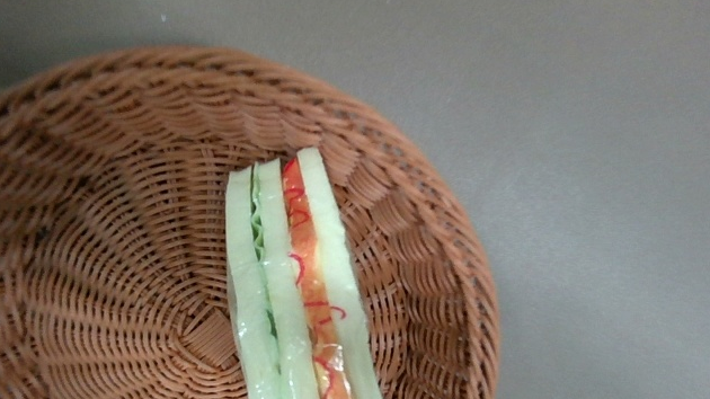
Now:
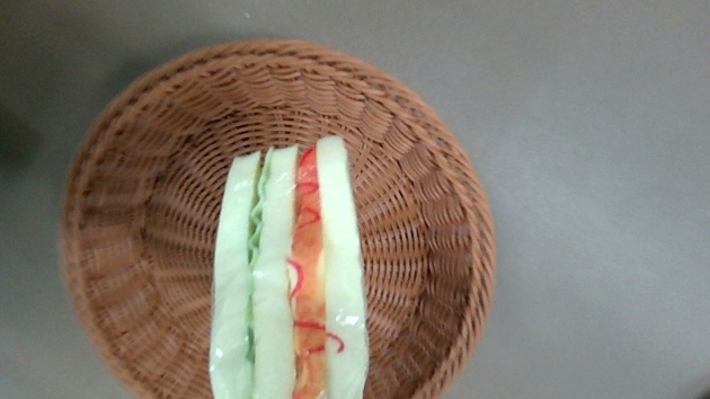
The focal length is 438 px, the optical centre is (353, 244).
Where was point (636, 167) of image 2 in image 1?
[657, 213]
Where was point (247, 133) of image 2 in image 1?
[164, 174]
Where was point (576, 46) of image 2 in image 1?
[585, 67]
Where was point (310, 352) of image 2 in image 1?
moved
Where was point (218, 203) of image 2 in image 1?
[126, 265]
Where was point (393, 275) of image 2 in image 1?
hidden
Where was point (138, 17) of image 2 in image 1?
[6, 15]
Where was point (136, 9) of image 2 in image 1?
[4, 4]
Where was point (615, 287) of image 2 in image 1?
[634, 358]
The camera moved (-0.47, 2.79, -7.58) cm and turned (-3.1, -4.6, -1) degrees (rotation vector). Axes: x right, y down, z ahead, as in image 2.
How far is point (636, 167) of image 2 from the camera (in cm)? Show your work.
In image 1: (657, 213)
Lens distortion: small
Without the rotation = (657, 213) rotated by (3.1, 4.6, 1) degrees = (715, 192)
Parallax in x = 715 - 636 = 79 px
Pixels from centre = 715 - 353 = 362 px
Depth = (focal length · move right - pixels from centre · move ahead) / parallax = (438 · (-0.47) - 362 · (-7.58)) / 79 = (-205.86 - (-2743.96)) / 79 = 2538.1 / 79 = 32.1 cm
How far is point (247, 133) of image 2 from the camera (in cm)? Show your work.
In image 1: (164, 174)
Lens distortion: small
Without the rotation = (164, 174) rotated by (3.1, 4.6, 1) degrees = (204, 149)
Parallax in x = 204 - 247 = -43 px
Pixels from centre = 204 - 353 = -149 px
Depth = (focal length · move right - pixels from centre · move ahead) / parallax = (438 · (-0.47) - (-149) · (-7.58)) / (-43) = (-205.86 - 1129.42) / (-43) = -1335.28 / (-43) = 31.1 cm
